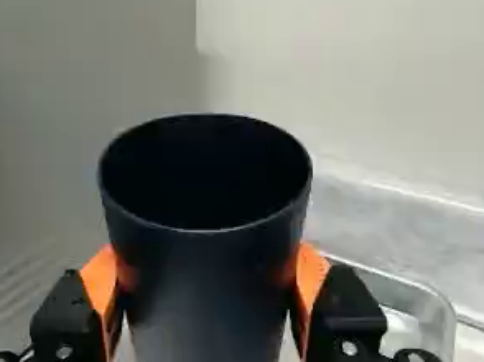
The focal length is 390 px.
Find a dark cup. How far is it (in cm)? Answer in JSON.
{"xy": [204, 193], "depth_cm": 19.5}
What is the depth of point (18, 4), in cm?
19.5
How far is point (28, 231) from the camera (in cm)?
23.5
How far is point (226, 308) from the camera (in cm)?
12.8
